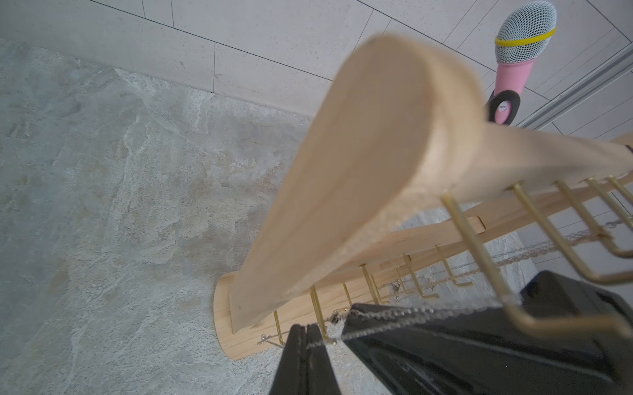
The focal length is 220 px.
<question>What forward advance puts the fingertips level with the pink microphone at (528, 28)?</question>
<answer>Approx. 23.1 cm</answer>
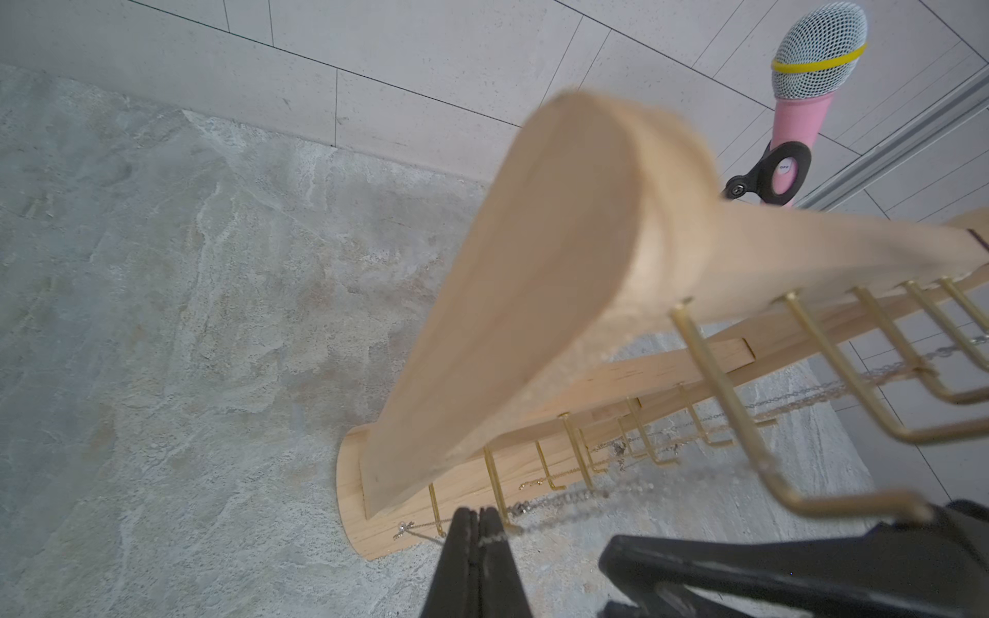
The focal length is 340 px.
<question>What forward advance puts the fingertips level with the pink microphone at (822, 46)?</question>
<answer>Approx. 23.2 cm</answer>
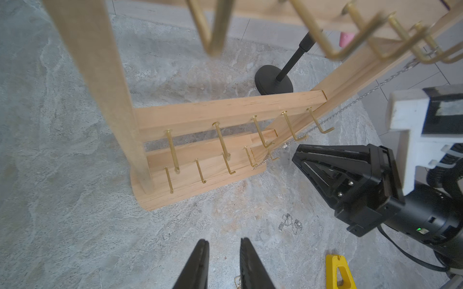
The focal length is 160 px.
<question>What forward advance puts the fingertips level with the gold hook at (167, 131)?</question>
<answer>Approx. 4.9 cm</answer>
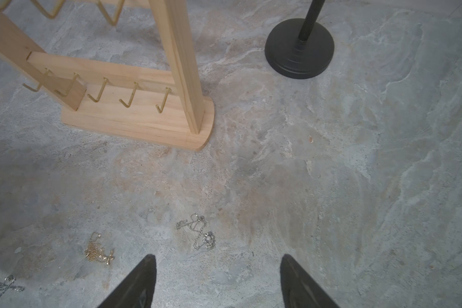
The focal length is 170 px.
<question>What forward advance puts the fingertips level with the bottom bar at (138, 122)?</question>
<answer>Approx. 21.1 cm</answer>
